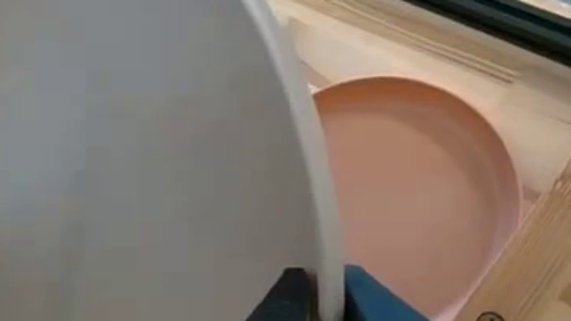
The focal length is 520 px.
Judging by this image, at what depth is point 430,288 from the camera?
1.056 ft

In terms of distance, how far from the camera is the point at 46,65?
15.0 cm

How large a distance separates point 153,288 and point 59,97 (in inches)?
2.43

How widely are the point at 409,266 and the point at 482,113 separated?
0.357 ft

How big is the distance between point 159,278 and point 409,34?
32.3 centimetres

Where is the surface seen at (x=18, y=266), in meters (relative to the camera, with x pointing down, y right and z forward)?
(0.037, -0.093, 0.173)

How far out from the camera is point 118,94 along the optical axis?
0.137 m

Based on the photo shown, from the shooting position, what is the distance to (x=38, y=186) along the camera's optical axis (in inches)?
6.36

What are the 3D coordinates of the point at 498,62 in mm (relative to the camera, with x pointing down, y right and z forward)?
(-68, 151, 374)

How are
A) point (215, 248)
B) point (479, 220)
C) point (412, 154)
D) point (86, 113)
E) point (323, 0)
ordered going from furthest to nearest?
point (323, 0) > point (412, 154) > point (479, 220) > point (86, 113) > point (215, 248)

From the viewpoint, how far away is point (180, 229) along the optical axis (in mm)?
131

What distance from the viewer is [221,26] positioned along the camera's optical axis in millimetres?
111

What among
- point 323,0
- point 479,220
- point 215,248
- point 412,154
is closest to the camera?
point 215,248

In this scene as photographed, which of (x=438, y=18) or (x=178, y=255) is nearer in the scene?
(x=178, y=255)

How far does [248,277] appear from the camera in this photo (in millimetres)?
119

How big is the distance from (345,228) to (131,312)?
0.761 ft

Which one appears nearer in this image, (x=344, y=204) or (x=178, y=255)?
(x=178, y=255)

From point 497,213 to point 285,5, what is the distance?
245mm

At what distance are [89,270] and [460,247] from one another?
24.5 cm

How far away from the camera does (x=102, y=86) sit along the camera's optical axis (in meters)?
0.139

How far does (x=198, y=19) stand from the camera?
0.378 ft

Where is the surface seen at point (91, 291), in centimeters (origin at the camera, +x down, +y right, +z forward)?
(4.0, -6.0, 15.4)

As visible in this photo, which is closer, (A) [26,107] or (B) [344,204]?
(A) [26,107]
